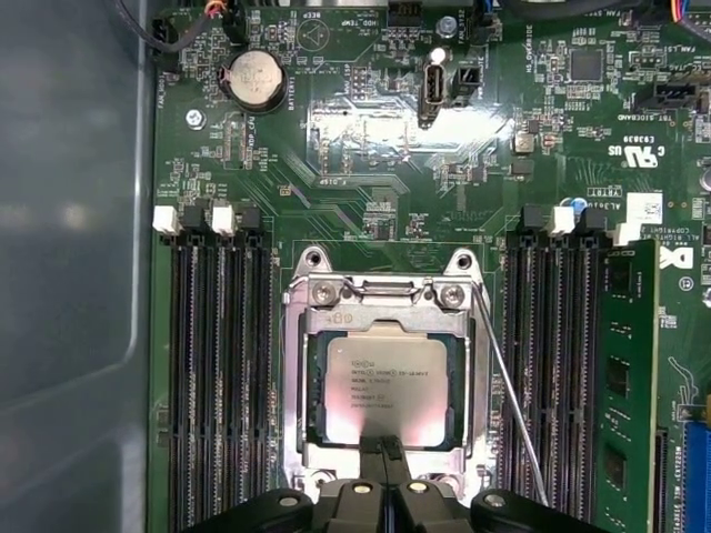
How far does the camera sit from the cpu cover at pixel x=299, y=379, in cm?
16.3 cm
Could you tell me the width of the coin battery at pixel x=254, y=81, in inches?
0.9 in
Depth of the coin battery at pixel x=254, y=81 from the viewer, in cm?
16.0 cm
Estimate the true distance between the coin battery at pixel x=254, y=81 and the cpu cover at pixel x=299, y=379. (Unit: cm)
11.1 cm
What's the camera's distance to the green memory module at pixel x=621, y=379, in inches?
5.6 in
